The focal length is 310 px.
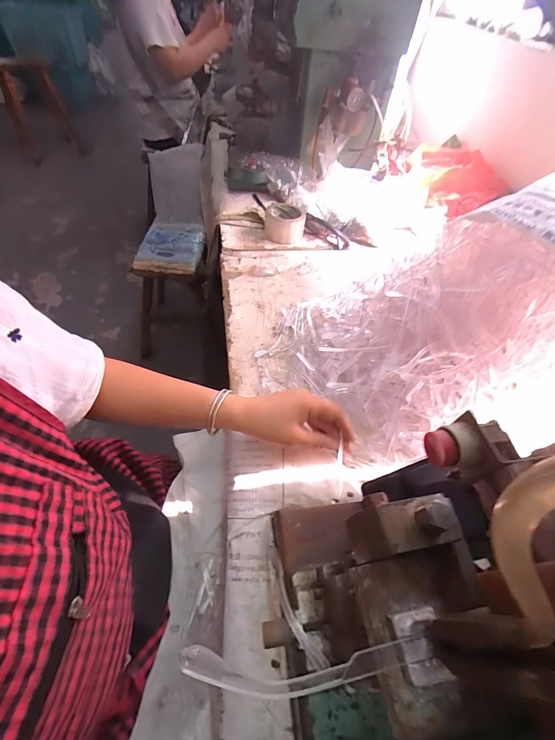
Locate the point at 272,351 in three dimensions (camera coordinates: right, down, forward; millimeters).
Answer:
(-10, -35, 582)

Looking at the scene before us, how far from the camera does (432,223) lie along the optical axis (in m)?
0.927

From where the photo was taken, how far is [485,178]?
0.921 metres

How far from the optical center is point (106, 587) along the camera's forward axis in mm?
267

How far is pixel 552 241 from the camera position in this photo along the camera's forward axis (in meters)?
0.399

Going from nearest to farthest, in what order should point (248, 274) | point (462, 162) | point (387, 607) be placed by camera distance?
1. point (387, 607)
2. point (248, 274)
3. point (462, 162)

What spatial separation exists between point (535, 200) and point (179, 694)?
78.2cm

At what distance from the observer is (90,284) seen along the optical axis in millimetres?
2103

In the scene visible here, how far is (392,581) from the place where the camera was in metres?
0.202

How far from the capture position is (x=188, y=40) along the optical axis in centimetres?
137.7

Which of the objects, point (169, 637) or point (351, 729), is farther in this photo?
point (169, 637)

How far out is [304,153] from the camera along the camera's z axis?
3.100 ft

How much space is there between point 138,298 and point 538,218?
2057 millimetres

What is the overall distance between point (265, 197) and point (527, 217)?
749mm

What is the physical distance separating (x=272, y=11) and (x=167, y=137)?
40.50 inches

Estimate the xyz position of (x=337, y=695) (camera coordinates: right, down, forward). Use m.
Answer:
(0.055, 0.294, 0.283)

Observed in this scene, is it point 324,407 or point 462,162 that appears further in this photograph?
point 462,162

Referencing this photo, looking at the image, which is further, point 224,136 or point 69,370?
point 224,136

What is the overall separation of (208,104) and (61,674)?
1970 millimetres

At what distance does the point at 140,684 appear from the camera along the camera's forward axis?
0.330 metres

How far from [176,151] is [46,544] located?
1731 mm

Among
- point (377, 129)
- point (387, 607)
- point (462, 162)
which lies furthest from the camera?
point (462, 162)

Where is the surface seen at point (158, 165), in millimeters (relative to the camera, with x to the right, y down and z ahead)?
(-598, -1025, 1568)
